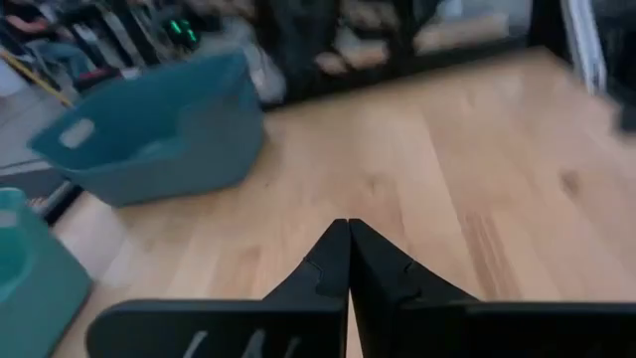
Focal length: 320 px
object width the blue bin at (160, 138)	27.6 cm
the blue bin at (160, 138) camera depth	56.0 cm
